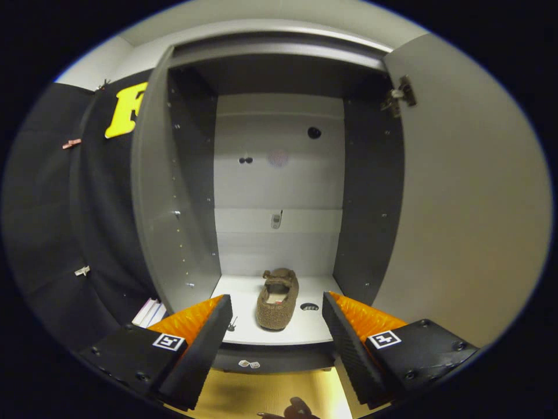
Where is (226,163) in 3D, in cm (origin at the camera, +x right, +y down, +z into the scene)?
(-13.6, -13.8, 47.4)

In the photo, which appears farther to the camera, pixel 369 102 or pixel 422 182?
pixel 369 102

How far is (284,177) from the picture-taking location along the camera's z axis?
1.601 ft

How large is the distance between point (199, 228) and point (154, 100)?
0.984ft

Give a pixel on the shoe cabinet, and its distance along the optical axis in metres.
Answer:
(181, 192), 0.295 metres

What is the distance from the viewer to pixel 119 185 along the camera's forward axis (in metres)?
0.53

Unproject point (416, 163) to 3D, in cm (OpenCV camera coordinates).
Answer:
(18.4, -7.3, 20.2)

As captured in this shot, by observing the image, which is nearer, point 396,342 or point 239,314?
point 396,342

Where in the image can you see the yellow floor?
(251, 398)

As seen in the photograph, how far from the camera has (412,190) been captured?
217 mm

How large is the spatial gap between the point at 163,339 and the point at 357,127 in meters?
0.49

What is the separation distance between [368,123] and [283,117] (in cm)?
22.5

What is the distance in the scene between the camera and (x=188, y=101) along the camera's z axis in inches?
10.44

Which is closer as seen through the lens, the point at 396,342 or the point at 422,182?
the point at 396,342

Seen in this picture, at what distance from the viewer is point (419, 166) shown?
196mm

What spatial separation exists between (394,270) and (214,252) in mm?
427

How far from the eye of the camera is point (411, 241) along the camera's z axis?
8.49 inches

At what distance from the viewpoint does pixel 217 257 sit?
509 millimetres

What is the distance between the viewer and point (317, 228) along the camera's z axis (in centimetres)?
51.8

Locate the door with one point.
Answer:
(460, 209)
